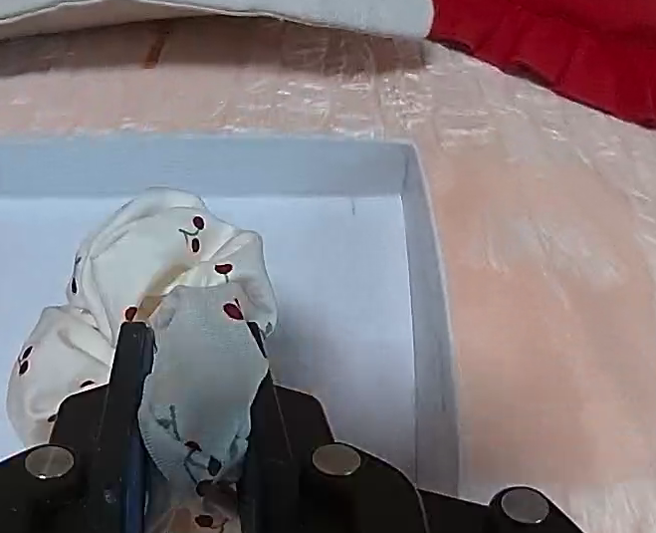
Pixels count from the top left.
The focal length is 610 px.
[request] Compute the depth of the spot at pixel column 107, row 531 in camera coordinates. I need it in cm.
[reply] 7.0
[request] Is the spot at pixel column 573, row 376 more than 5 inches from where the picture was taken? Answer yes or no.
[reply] Yes.
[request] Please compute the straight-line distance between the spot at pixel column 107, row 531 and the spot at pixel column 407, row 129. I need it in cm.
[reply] 25.6
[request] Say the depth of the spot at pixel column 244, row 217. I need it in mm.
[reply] 269
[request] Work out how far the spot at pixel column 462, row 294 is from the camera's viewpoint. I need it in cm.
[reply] 25.0
